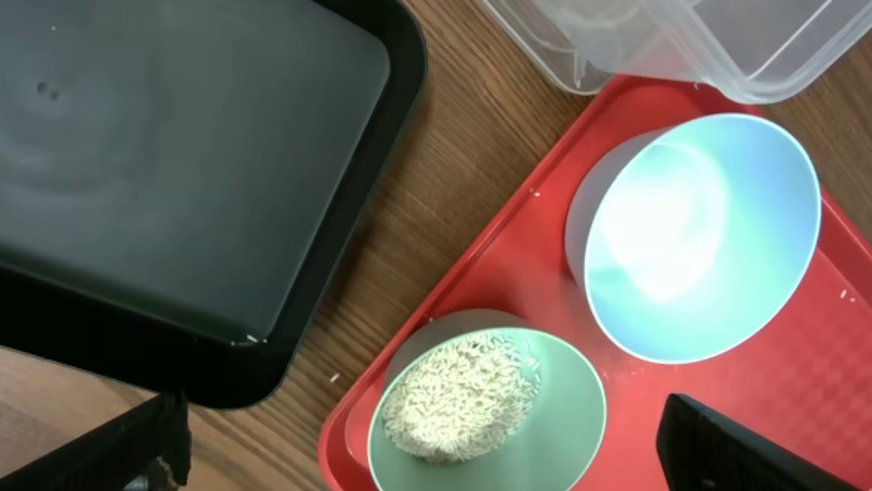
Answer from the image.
Does moving the white-blue bowl near (693, 222) to the image centre require decreasing its x-coordinate? -> yes
Would shoving the red tray near (806, 382) rightward bring it closer to the middle of the picture? -> no
